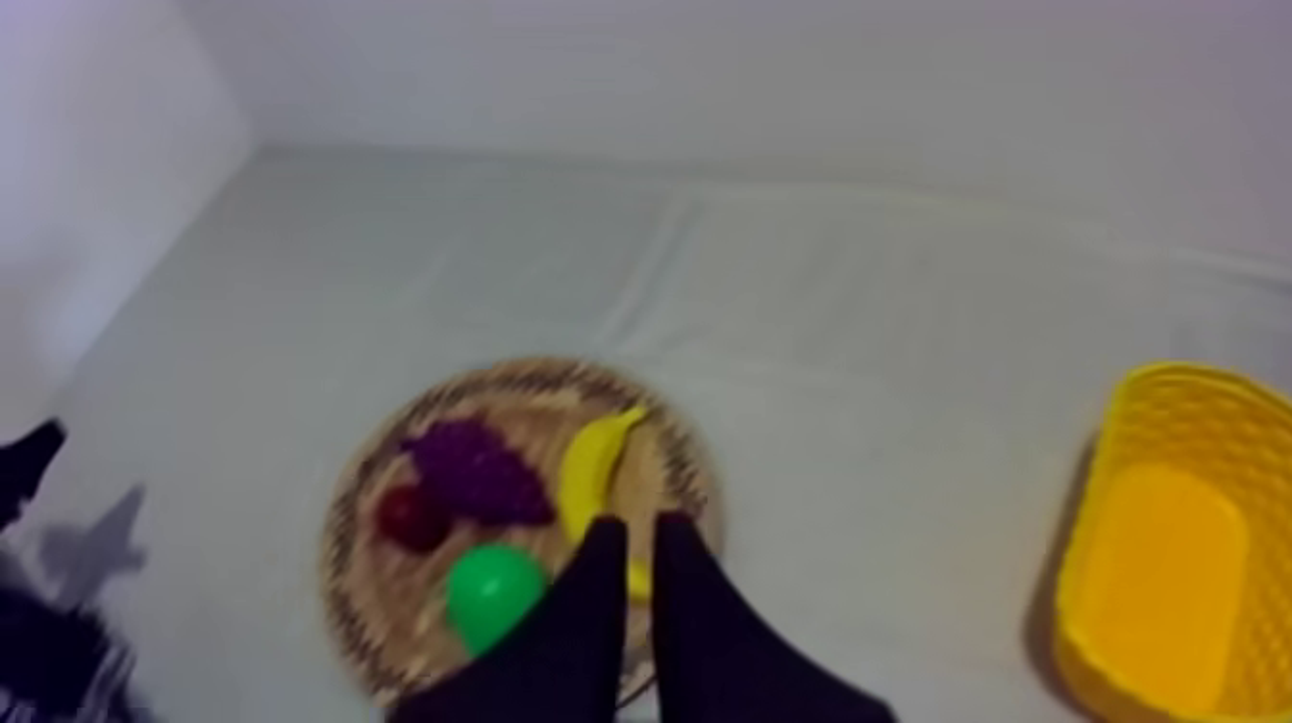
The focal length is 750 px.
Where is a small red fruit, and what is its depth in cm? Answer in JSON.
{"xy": [414, 523], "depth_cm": 48.7}
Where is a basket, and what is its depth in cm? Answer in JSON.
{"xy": [1173, 622], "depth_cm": 37.8}
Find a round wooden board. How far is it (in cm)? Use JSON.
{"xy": [535, 395], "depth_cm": 56.5}
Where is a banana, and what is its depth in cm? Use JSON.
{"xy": [595, 450], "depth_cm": 49.8}
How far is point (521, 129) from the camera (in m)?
0.745
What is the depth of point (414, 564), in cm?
50.3
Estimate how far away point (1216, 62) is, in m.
0.420
